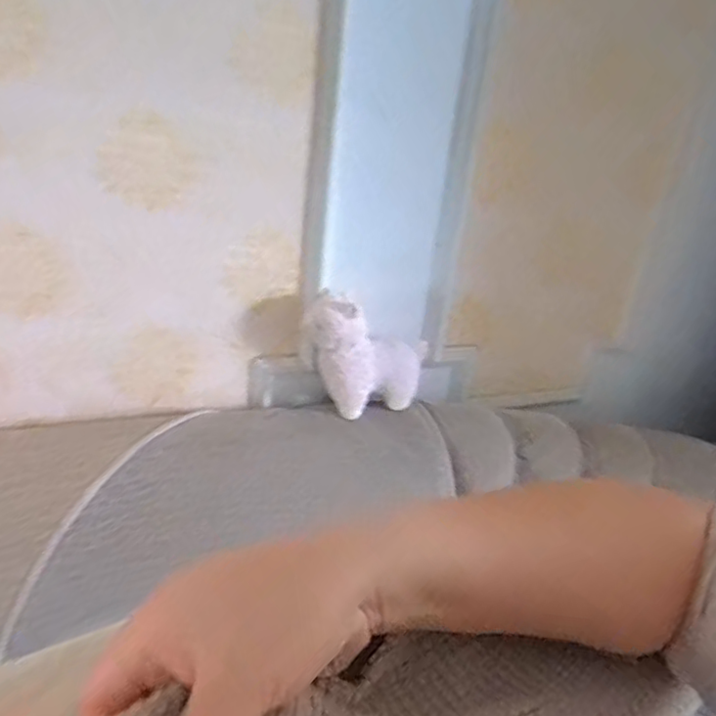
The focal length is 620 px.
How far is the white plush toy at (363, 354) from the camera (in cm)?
111.9
